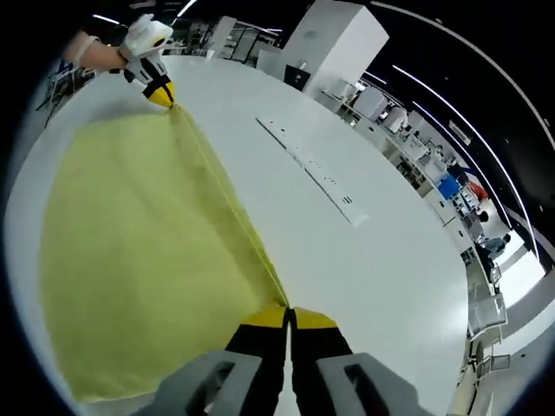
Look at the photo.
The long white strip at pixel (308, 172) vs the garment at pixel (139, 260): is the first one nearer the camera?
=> no
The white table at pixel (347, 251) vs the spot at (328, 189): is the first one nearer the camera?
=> yes
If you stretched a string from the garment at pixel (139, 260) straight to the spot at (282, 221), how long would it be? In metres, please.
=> 0.142 metres
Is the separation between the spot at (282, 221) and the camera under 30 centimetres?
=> yes
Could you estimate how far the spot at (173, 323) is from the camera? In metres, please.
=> 0.090 metres
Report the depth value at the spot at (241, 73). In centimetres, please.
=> 71.1 centimetres
